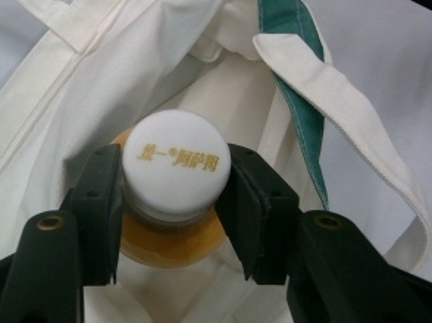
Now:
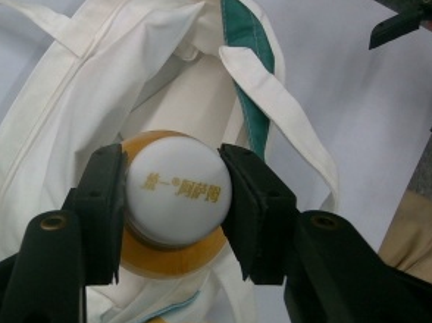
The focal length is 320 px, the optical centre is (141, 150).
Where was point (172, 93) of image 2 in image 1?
[189, 100]
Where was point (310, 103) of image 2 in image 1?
hidden
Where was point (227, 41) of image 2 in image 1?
[262, 30]
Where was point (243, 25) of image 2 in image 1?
[284, 8]
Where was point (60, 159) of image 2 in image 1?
[44, 170]
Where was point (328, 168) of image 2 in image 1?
[414, 190]
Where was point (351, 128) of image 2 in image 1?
[408, 147]
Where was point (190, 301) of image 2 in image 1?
out of view
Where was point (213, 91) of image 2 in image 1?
[239, 99]
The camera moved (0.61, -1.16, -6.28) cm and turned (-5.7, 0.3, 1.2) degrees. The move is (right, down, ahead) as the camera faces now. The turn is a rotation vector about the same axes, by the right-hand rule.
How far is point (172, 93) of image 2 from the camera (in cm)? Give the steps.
Same point in image 1: (189, 100)
Lens distortion: small
Without the rotation = (189, 100) rotated by (5.7, -0.3, -1.2) degrees = (187, 66)
Parallax in y = 66 − 93 = -27 px
Pixels from centre = 66 − 150 = -84 px
Depth = (focal length × move down − pixels from centre × move ahead) / parallax = (320 × (-1.16) − (-84) × (-6.28)) / (-27) = (-371.2 − 527.52) / (-27) = -898.72 / (-27) = 33.3 cm
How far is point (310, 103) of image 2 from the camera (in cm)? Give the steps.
Same point in image 1: hidden, so can't triangulate
Depth ≈ 34.4 cm
